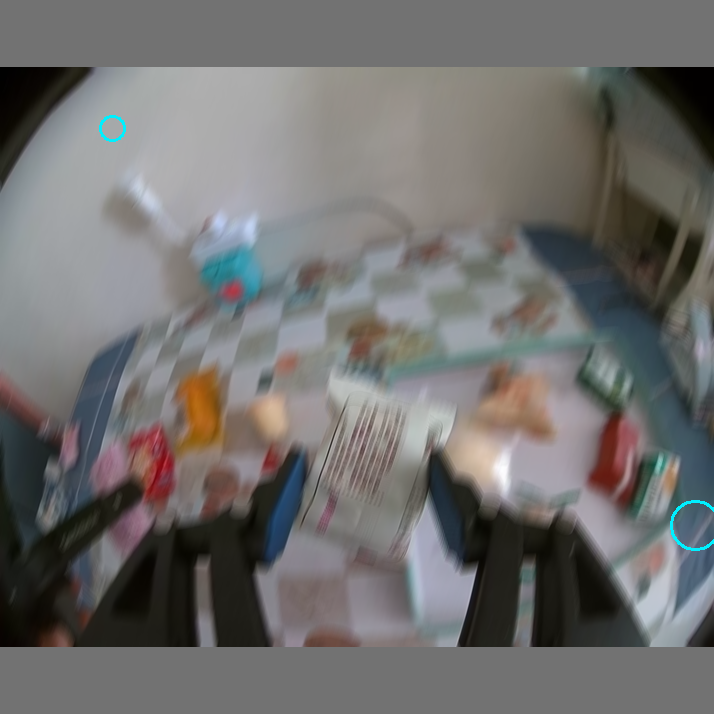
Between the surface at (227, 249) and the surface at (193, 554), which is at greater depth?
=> the surface at (227, 249)
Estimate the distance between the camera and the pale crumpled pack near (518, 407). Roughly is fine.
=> 17 centimeters
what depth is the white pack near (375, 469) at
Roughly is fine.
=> 11 centimeters
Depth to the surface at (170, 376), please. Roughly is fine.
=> 36 centimeters
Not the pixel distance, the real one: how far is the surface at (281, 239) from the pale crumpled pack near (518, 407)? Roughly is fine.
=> 43 centimeters
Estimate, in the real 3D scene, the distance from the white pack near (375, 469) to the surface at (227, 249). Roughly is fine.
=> 39 centimeters
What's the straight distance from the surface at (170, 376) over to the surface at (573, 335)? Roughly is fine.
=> 58 centimeters
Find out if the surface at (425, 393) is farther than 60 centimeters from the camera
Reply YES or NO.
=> NO
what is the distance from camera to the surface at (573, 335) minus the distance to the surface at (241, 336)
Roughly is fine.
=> -10 centimeters
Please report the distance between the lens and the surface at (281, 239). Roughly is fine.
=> 41 centimeters
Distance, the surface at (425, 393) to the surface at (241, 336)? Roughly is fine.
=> 27 centimeters
